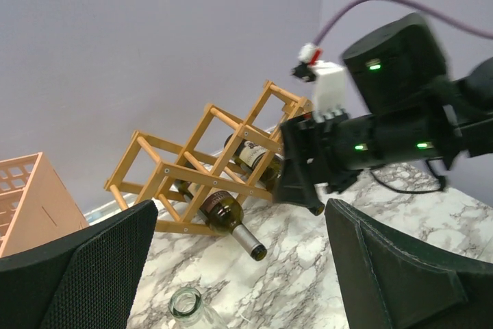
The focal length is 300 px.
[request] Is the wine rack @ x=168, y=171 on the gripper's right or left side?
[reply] left
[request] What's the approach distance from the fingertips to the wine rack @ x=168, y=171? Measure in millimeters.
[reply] about 212 mm
